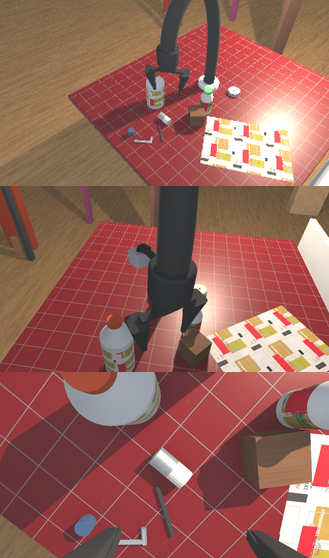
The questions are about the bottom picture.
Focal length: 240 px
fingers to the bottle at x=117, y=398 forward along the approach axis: 37 millimeters
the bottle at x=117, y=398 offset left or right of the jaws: left by 45 millimeters
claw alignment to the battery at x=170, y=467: left by 7 millimeters; up by 6 millimeters
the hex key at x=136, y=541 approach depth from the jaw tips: 160 millimeters
